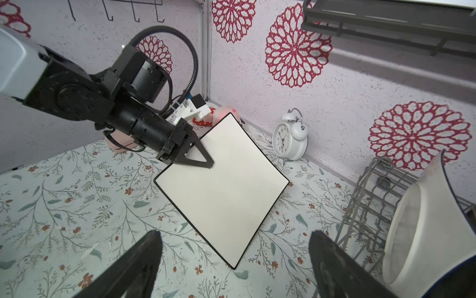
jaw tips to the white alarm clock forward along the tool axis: 14 inches
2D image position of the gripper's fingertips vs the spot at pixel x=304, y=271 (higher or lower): higher
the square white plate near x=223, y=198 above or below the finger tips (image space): above
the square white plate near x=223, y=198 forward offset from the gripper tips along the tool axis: 8 inches
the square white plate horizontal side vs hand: left
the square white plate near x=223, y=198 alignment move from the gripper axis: left 1 inch / down 6 inches
